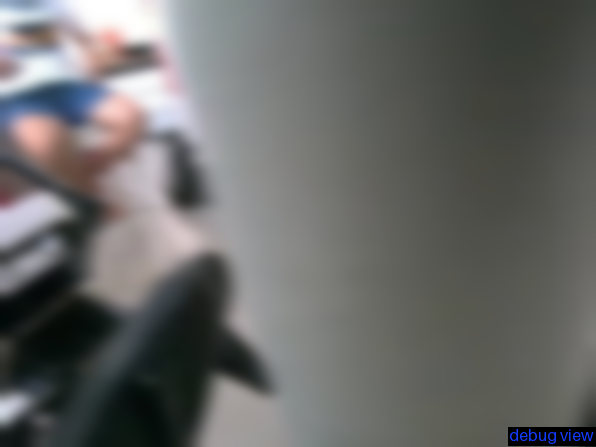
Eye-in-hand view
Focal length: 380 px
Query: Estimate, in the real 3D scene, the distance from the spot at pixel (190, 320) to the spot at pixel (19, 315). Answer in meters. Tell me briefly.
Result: About 0.14 metres.
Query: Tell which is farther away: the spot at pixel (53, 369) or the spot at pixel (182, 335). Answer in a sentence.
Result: The spot at pixel (53, 369) is deeper.
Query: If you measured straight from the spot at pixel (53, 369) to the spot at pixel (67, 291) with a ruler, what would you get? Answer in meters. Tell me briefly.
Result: Around 0.03 metres.
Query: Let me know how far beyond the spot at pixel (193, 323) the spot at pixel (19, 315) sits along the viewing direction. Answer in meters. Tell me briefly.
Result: 0.09 metres.
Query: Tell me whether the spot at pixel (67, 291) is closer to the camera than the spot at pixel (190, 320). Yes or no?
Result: No
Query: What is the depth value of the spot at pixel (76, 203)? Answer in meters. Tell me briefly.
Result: Close to 0.15 metres.
